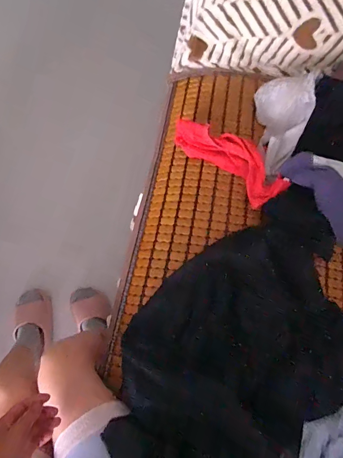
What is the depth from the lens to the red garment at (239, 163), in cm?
66.5
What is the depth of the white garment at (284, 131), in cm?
68.2
